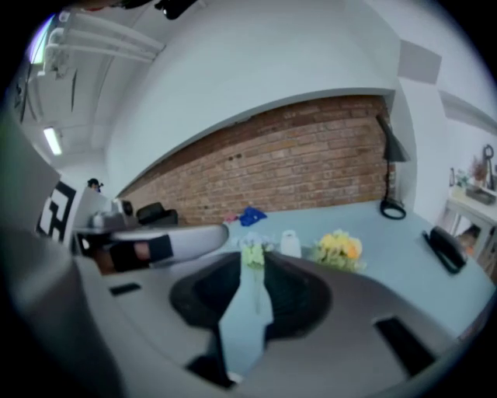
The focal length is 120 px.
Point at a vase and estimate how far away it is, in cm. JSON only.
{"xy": [290, 242], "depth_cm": 32.3}
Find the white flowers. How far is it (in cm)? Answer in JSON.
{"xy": [252, 251], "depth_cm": 37.8}
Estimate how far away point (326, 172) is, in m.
0.64
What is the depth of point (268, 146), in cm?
71.7
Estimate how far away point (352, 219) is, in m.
0.47
